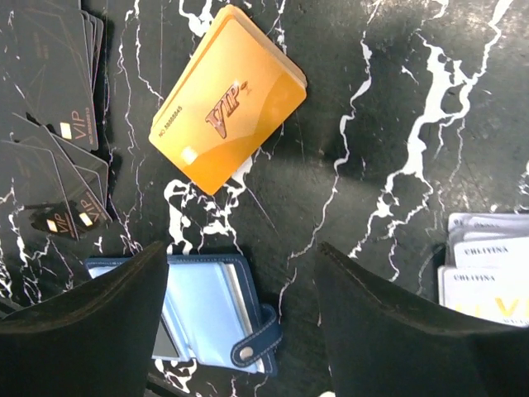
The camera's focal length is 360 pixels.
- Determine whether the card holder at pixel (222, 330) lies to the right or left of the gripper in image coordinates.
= left
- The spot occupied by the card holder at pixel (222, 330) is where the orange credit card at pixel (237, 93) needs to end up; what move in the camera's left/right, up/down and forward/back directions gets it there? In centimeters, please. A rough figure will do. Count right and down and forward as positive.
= -1, 15, 8
